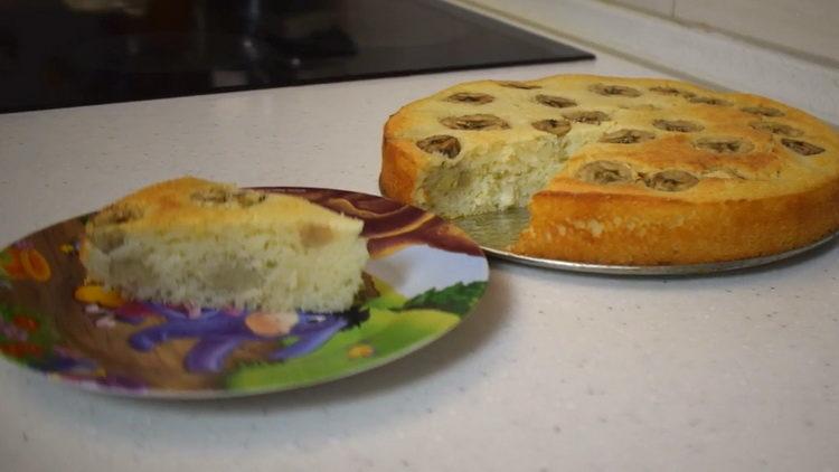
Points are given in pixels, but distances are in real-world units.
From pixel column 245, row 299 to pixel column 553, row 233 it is 14.6 cm.
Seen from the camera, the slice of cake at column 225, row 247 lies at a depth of 62.9 cm.
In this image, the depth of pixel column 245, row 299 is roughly 63.4 cm.
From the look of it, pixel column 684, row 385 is 59.9 cm from the camera.
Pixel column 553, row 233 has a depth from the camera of 68.4 cm.
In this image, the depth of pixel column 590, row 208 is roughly 68.0 cm.
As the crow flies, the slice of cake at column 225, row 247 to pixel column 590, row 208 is 16.7 cm.
